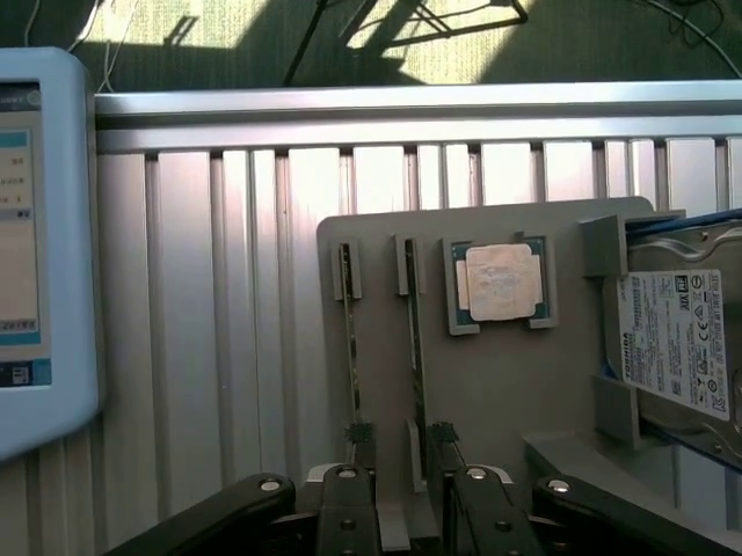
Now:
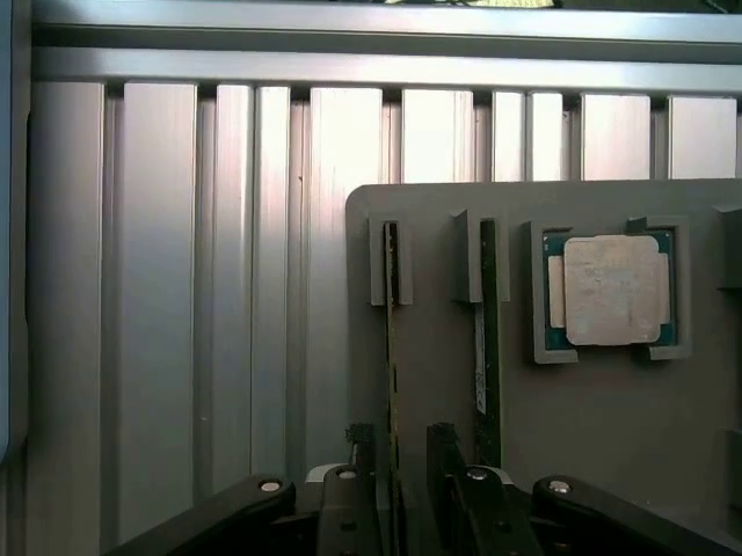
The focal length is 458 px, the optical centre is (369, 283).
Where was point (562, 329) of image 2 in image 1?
[468, 310]
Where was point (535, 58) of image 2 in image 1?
[446, 119]
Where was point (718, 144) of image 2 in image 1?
[579, 174]
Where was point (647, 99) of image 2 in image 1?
[528, 144]
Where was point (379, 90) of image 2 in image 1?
[337, 148]
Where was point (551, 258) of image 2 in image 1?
[458, 262]
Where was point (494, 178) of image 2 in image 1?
[421, 205]
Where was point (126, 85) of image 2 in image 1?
[160, 154]
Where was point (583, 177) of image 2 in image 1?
[484, 202]
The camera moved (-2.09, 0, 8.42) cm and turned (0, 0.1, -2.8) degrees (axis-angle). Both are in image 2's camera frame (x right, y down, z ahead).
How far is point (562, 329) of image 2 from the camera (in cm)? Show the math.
Same point in image 1: (468, 310)
Lens distortion: small
Corrected for the turn = (468, 310) rotated by (0, -0.1, 2.8) degrees = (466, 315)
Disparity in x = 466 - 562 = -96 px
Pixels from centre = 466 - 369 = 97 px
Depth = (focal length * move right - pixels from centre * move ahead) / disparity = (458 * (-2.09) - 97 * 8.42) / (-96) = (-957.22 - 816.74) / (-96) = -1773.96 / (-96) = 18.5 cm
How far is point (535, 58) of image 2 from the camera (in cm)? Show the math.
Same point in image 1: (446, 119)
Lens distortion: small
Corrected for the turn = (446, 119) rotated by (0, -0.1, 2.8) degrees = (453, 123)
Disparity in x = 453 - 535 = -82 px
Pixels from centre = 453 - 369 = 84 px
Depth = (focal length * move right - pixels from centre * move ahead) / disparity = (458 * (-2.09) - 84 * 8.42) / (-82) = (-957.22 - 707.28) / (-82) = -1664.5 / (-82) = 20.3 cm
